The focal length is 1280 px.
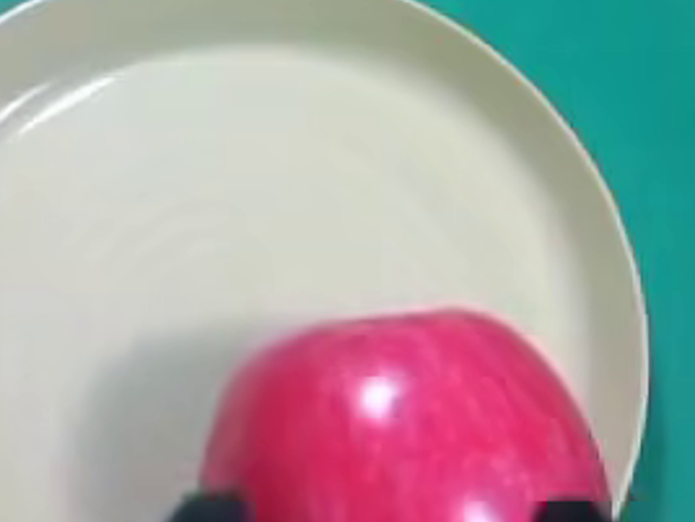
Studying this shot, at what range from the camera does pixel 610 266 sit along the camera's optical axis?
30.2 cm

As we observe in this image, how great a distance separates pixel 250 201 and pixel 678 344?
0.361 feet

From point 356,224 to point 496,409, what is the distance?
110mm

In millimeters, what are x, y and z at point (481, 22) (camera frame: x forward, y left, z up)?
(335, -35, 63)

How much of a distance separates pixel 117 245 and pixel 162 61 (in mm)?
49

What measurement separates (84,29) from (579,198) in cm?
12.6

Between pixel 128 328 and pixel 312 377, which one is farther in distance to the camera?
pixel 128 328

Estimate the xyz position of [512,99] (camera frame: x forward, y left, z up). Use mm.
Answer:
(315, -41, 40)

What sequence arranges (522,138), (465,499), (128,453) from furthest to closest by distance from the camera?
(522,138)
(128,453)
(465,499)

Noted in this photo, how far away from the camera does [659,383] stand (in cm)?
30.8

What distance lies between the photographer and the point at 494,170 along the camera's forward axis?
1.038ft

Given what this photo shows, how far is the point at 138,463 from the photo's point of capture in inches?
11.28

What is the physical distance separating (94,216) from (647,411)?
0.139m

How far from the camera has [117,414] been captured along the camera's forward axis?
0.289 metres

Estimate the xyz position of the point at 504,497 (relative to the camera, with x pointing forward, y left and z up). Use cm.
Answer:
(19.9, -2.4, -3.7)

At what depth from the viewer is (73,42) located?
1.009ft

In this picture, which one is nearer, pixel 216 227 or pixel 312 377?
pixel 312 377

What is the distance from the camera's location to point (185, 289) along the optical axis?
300 millimetres

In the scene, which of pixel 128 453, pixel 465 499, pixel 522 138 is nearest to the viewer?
pixel 465 499

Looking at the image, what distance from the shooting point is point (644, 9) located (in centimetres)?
34.1

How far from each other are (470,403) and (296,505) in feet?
0.105

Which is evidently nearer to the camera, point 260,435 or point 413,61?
point 260,435

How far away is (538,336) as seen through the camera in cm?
30.4
